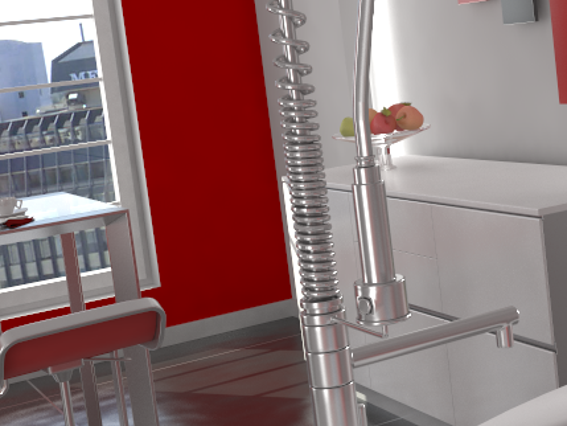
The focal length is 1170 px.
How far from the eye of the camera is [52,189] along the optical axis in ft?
19.2

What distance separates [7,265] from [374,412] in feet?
7.09

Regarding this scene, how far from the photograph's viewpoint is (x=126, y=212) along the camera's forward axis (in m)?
3.47

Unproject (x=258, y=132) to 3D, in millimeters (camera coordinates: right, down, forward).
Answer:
(-126, -415, 6118)

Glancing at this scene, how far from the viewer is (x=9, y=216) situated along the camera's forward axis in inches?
142

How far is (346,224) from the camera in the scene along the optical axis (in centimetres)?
441

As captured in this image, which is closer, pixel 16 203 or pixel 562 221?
pixel 562 221

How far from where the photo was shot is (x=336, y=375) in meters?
1.05

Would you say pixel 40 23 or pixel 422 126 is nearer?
pixel 422 126

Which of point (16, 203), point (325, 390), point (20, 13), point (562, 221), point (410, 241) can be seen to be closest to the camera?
point (325, 390)

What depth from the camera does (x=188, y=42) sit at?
5.93m

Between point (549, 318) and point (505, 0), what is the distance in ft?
4.82

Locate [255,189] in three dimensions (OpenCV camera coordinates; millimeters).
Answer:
(-139, -121, 6138)

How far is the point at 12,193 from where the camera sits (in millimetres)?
5779

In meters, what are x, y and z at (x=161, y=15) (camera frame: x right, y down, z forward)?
(-0.59, -0.98, 5.86)

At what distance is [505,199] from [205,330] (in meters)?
2.84

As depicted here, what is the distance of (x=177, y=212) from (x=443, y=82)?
1.70 meters

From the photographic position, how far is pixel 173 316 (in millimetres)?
6016

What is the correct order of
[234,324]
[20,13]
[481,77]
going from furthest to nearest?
1. [234,324]
2. [20,13]
3. [481,77]

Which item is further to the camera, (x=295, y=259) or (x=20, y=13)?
(x=20, y=13)

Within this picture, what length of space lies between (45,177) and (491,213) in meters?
2.94

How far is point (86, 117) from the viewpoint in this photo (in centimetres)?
588

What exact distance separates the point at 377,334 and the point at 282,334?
498 centimetres
